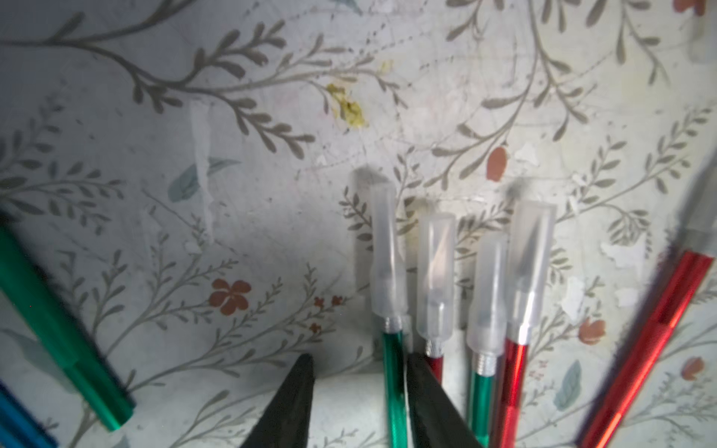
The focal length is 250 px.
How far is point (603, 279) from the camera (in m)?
0.099
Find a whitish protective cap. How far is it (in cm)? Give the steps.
Position in the image: (437, 235)
Endpoints: (435, 340), (437, 214)
Size in the image = sqrt((437 - 435)^2 + (340 - 214)^2) = 126 px
Actual size: about 4.4 cm
Depth = focal length * actual size / size in the image = 250 * 4.4 / 126 = 8.7 cm
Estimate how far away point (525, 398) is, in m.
0.108
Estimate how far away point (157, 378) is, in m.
0.093
